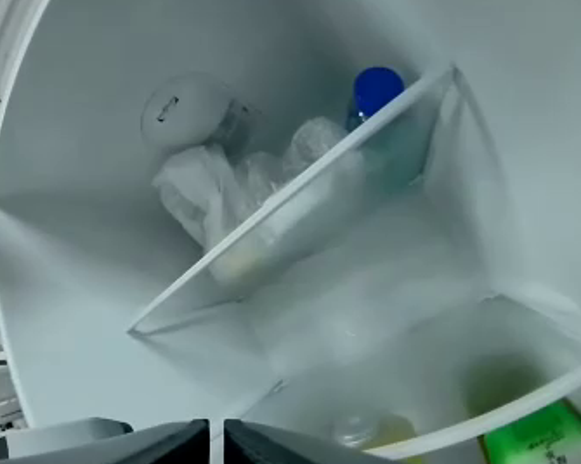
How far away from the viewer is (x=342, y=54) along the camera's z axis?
1.127ft

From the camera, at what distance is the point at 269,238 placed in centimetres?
30.8

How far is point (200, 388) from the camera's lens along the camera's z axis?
12.29 inches

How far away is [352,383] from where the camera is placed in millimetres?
424

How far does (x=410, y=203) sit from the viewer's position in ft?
1.42

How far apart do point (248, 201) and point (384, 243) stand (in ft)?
0.77

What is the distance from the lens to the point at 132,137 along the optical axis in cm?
29.9

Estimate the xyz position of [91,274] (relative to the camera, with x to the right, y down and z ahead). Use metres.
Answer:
(-0.261, 0.048, 0.278)

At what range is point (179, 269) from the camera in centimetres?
43.2

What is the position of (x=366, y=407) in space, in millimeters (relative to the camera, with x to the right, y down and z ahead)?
(149, 294, 403)

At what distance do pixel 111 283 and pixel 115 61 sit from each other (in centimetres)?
27.5

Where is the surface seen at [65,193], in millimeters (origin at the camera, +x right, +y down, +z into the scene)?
(-305, -71, 282)

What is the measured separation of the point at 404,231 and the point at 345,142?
0.953ft

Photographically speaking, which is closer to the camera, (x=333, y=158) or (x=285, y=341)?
(x=333, y=158)

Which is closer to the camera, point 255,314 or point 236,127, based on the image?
point 236,127

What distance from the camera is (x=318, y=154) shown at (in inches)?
10.57

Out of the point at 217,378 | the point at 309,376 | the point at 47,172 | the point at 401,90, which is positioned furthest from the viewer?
the point at 309,376

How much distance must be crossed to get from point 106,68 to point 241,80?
6.83 inches

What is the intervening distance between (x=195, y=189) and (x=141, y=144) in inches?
3.87

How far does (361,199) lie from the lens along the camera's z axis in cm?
36.2

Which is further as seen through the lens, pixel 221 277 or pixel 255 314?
pixel 255 314

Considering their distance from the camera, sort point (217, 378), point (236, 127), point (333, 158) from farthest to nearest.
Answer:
1. point (236, 127)
2. point (217, 378)
3. point (333, 158)

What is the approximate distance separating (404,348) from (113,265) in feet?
1.56
